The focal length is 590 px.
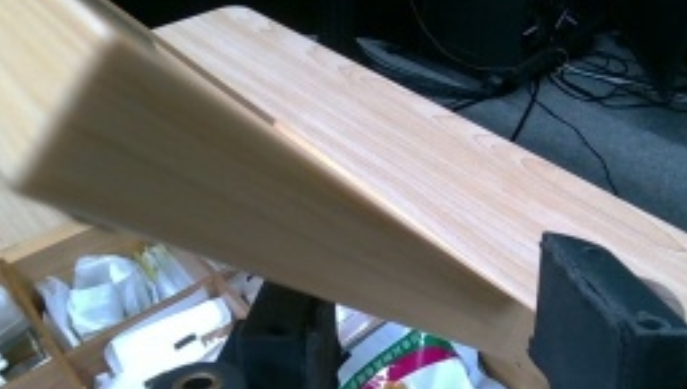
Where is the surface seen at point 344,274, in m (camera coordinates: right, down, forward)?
(0.000, 0.010, 0.073)

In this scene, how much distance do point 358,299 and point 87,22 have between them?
4.7cm

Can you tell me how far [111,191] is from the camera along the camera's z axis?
0.155ft

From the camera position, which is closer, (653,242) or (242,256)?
(242,256)

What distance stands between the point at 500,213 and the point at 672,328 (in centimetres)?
35.0

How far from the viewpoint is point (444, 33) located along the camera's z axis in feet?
5.559

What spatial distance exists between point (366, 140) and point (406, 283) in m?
0.402

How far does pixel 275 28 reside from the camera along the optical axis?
0.647 metres

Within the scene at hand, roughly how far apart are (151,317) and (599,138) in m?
1.625

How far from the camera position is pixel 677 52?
58.86 inches

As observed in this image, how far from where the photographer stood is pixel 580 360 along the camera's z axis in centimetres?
8.0

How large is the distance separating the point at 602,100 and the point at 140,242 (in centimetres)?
176.4

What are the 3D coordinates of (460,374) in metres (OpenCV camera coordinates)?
(0.049, 0.075, 0.237)

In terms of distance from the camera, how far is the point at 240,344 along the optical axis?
0.074 meters

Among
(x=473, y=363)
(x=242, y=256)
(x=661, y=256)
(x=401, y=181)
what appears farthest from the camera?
(x=401, y=181)

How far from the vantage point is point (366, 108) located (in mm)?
519

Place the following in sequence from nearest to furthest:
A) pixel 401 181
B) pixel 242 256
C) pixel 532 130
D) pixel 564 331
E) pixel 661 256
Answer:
pixel 242 256, pixel 564 331, pixel 661 256, pixel 401 181, pixel 532 130

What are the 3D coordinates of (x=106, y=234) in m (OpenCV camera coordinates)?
(-0.119, 0.021, 0.304)

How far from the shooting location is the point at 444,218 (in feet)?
1.330

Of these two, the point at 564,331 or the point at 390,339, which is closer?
the point at 564,331

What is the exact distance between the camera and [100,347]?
9.54 inches

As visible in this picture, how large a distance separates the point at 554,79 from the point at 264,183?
6.579 feet
